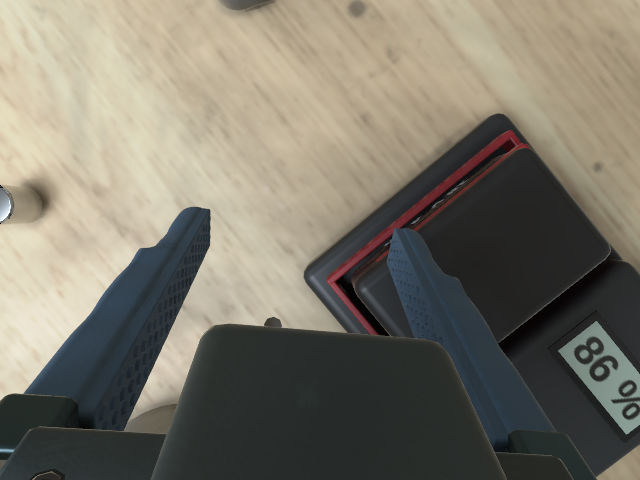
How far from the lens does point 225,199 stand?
0.279 metres

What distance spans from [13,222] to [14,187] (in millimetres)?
23

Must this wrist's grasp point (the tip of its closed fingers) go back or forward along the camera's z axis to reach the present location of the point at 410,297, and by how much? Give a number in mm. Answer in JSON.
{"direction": "back", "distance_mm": 32}

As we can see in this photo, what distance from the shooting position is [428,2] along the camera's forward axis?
269 millimetres

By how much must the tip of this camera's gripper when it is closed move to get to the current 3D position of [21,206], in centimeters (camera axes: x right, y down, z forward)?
(-18.7, -2.0, 9.3)

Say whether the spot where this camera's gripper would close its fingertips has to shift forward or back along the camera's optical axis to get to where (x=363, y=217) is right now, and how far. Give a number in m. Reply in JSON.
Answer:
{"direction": "forward", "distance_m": 0.109}

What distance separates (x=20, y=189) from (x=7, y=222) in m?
0.024

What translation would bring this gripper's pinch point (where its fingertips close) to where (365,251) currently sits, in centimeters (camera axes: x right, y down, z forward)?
(3.3, 0.8, 6.1)

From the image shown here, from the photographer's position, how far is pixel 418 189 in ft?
0.793

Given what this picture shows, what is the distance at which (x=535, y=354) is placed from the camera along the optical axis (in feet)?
0.721

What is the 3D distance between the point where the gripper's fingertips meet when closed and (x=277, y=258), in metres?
0.115

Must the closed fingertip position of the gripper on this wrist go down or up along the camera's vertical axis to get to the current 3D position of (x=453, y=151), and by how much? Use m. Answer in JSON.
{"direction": "up", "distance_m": 0.052}

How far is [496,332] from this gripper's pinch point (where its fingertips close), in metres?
0.113

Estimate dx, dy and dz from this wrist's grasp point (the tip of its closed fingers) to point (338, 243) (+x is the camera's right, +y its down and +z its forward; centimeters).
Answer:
(1.9, 0.4, 7.9)

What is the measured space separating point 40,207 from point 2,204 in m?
0.025

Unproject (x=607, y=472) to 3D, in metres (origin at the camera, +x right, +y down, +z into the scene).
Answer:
(0.202, 0.164, 0.283)

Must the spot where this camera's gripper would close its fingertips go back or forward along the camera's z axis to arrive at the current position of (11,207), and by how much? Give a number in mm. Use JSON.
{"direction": "forward", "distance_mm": 87}

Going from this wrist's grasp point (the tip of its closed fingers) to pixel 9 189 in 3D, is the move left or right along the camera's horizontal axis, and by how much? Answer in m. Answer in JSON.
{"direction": "left", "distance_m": 0.191}

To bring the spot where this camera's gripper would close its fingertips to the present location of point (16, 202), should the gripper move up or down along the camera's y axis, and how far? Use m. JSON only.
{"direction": "up", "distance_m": 0.022}

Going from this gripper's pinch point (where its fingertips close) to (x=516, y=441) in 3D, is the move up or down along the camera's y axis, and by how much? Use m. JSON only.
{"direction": "down", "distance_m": 0.040}
